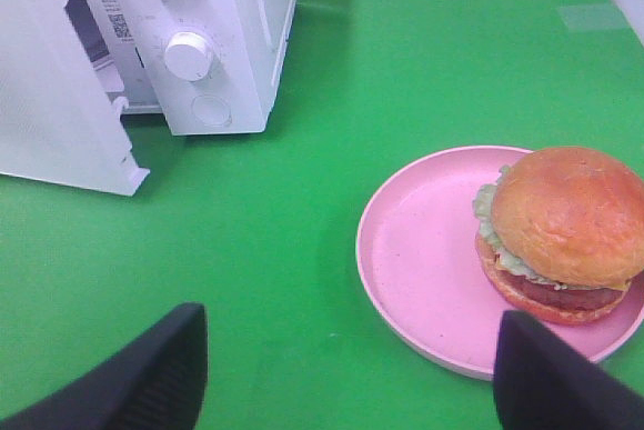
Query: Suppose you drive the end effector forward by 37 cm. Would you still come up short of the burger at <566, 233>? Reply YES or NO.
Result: NO
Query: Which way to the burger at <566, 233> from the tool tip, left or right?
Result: right
